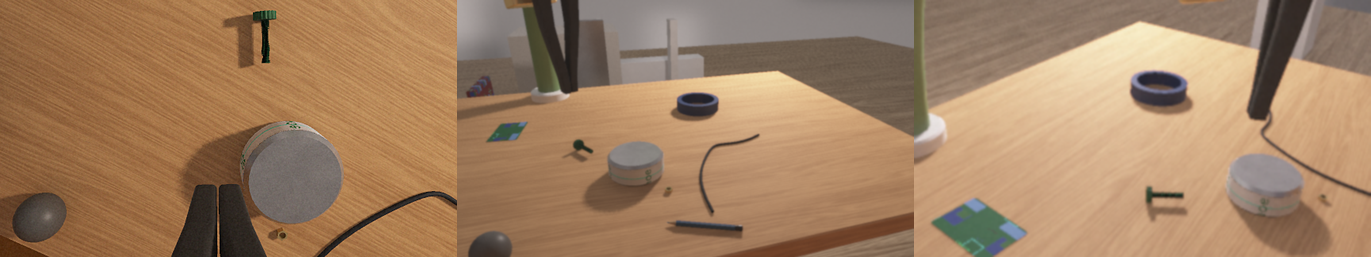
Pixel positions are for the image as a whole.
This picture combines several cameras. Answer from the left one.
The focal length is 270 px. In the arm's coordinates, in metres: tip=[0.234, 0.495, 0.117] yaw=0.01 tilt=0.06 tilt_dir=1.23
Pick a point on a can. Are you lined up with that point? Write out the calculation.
Can: pixel (290, 173)
Going straight down, the gripper lands at: (213, 115)
Offset right in the image ~ 0.063 m
Offset up in the image ~ -0.040 m
Image right, in the arm's axes = (cos(yaw), sin(yaw)) = (cos(0.01), sin(0.01)) = (1.000, 0.010)
Image up, in the arm's axes = (-sin(yaw), cos(yaw)) = (-0.010, 1.000)
Move = offset right * image right + offset up * image up = 0.063 * (1.000, 0.010) + (-0.040) * (-0.010, 1.000) = (0.063, -0.039) m
Target = tip + move = (0.234, 0.495) + (0.063, -0.039) = (0.297, 0.456) m
Length of the move = sqrt(0.063**2 + (-0.039)**2) = 0.074 m
Lined up (within 0.02 m)? 0.074 >= 0.02, so no
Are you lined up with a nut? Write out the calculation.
Nut: pixel (283, 235)
Going straight down, the gripper lands at: (213, 115)
Offset right in the image ~ 0.068 m
Offset up in the image ~ -0.123 m
Image right, in the arm's axes = (cos(yaw), sin(yaw)) = (cos(0.01), sin(0.01)) = (1.000, 0.010)
Image up, in the arm's axes = (-sin(yaw), cos(yaw)) = (-0.010, 1.000)
Move = offset right * image right + offset up * image up = 0.068 * (1.000, 0.010) + (-0.123) * (-0.010, 1.000) = (0.069, -0.122) m
Target = tip + move = (0.234, 0.495) + (0.069, -0.122) = (0.303, 0.373) m
Length of the move = sqrt(0.069**2 + (-0.122)**2) = 0.140 m
Lined up (within 0.02 m)? 0.140 >= 0.02, so no
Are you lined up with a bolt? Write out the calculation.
Bolt: pixel (264, 31)
Going straight down, the gripper lands at: (213, 115)
Offset right in the image ~ 0.043 m
Offset up in the image ~ 0.075 m
Image right, in the arm's axes = (cos(yaw), sin(yaw)) = (cos(0.01), sin(0.01)) = (1.000, 0.010)
Image up, in the arm's axes = (-sin(yaw), cos(yaw)) = (-0.010, 1.000)
Move = offset right * image right + offset up * image up = 0.043 * (1.000, 0.010) + 0.075 * (-0.010, 1.000) = (0.042, 0.075) m
Target = tip + move = (0.234, 0.495) + (0.042, 0.075) = (0.276, 0.570) m
Length of the move = sqrt(0.042**2 + 0.075**2) = 0.086 m
Lined up (within 0.02 m)? 0.086 >= 0.02, so no
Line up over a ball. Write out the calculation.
Ball: pixel (38, 218)
Going straight down, the gripper lands at: (213, 115)
Offset right in the image ~ -0.144 m
Offset up in the image ~ -0.075 m
Image right, in the arm's axes = (cos(yaw), sin(yaw)) = (cos(0.01), sin(0.01)) = (1.000, 0.010)
Image up, in the arm's axes = (-sin(yaw), cos(yaw)) = (-0.010, 1.000)
Move = offset right * image right + offset up * image up = -0.144 * (1.000, 0.010) + (-0.075) * (-0.010, 1.000) = (-0.143, -0.076) m
Target = tip + move = (0.234, 0.495) + (-0.143, -0.076) = (0.091, 0.419) m
Length of the move = sqrt((-0.143)**2 + (-0.076)**2) = 0.162 m
Lined up already (within 0.02 m)? 0.162 >= 0.02, so no
